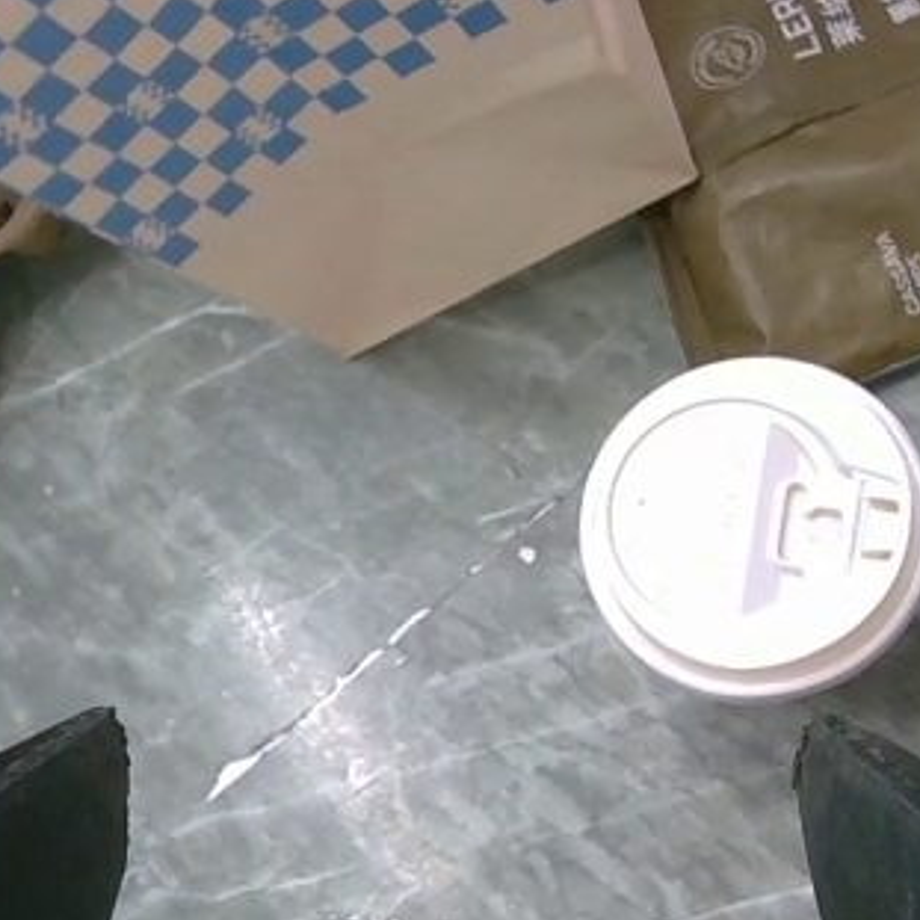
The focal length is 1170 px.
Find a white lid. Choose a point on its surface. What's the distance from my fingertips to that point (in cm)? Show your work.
Where the fingertips would meet: pixel (463, 739), depth ≈ 14.9 cm
White lid: pixel (755, 510), depth ≈ 29.1 cm
Forward = object depth − fingertip depth = 29.1 − 14.9 = 14.2 cm
Right of the fingertips ≈ 6.8 cm
Down from the fingertips ≈ -4.0 cm
Straight-line distance = √(forward² + right² + down²) = √(14.2² + 6.8² + (-4.0)²) = 16.2 cm
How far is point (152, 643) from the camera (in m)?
0.461
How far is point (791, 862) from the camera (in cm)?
38.6
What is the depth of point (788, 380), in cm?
29.8
